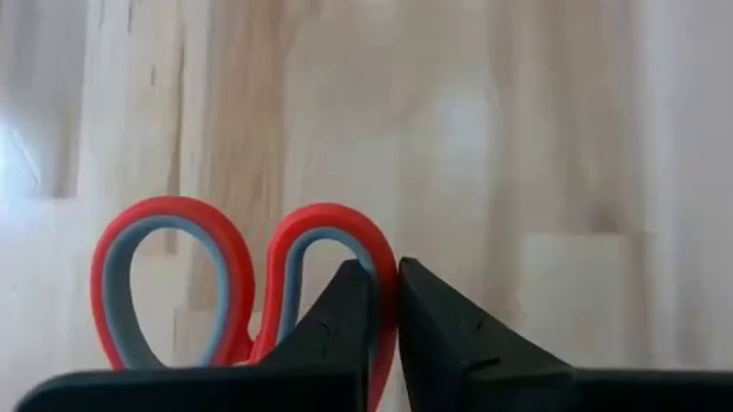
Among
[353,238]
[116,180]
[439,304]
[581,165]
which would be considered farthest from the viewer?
[116,180]

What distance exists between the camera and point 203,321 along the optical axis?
0.173 metres

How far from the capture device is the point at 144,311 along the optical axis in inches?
6.95

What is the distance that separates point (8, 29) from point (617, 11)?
0.255 metres

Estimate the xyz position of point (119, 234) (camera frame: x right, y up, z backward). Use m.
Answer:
(-0.062, -0.007, -0.110)

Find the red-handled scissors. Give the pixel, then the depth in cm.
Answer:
[170,278], 17.6 cm

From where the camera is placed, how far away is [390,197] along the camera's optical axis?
0.169 meters

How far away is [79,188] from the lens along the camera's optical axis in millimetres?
184

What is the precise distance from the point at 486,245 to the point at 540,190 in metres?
0.028

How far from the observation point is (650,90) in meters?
0.162

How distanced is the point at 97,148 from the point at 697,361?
9.45 inches

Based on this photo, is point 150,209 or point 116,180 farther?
point 116,180

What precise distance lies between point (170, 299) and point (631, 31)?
7.93 inches

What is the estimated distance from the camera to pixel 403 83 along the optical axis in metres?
0.172

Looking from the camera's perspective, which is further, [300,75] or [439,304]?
[300,75]

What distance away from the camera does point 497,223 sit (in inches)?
6.46

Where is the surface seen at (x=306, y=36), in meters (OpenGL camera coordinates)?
(-0.024, 0.068, -0.178)

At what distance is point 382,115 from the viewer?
17.2cm
